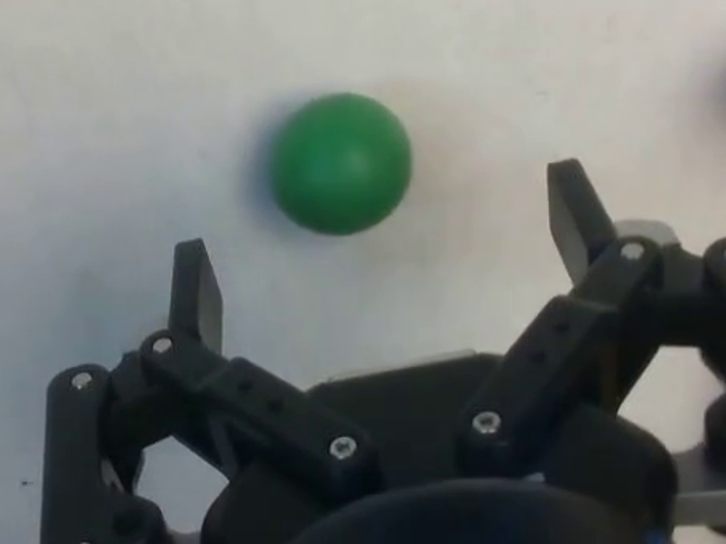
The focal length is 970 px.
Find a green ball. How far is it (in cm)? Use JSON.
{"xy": [340, 157], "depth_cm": 28.0}
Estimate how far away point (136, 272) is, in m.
0.341
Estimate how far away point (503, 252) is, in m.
0.345
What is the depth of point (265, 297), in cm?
34.9
